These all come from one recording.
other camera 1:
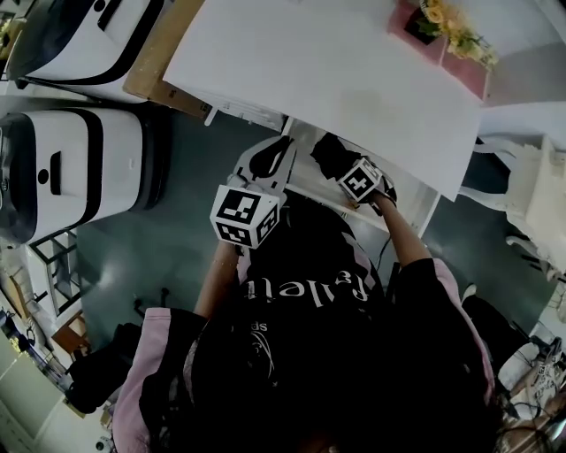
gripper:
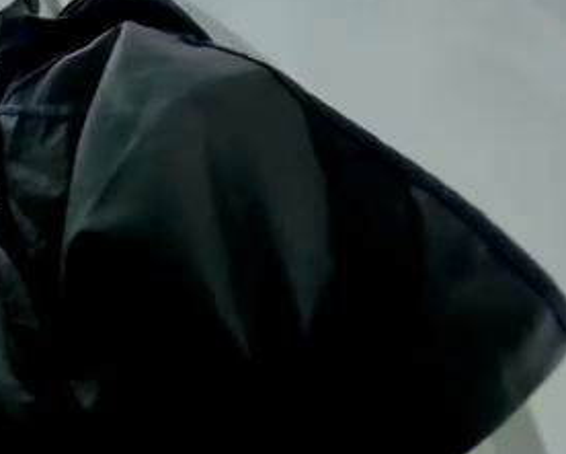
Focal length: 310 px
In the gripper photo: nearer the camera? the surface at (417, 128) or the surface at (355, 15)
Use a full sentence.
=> Of the two, the surface at (417, 128) and the surface at (355, 15), the one nearest the camera is the surface at (417, 128).
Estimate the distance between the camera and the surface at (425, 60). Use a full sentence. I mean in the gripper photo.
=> The surface at (425, 60) has a depth from the camera of 18.0 cm.
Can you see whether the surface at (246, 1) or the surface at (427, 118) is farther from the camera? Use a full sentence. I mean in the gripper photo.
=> Given the surface at (246, 1) and the surface at (427, 118), the farther one from the lens is the surface at (246, 1).
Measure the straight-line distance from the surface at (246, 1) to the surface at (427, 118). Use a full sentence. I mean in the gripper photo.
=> Measured point to point, the surface at (246, 1) and the surface at (427, 118) are 17.4 cm apart.
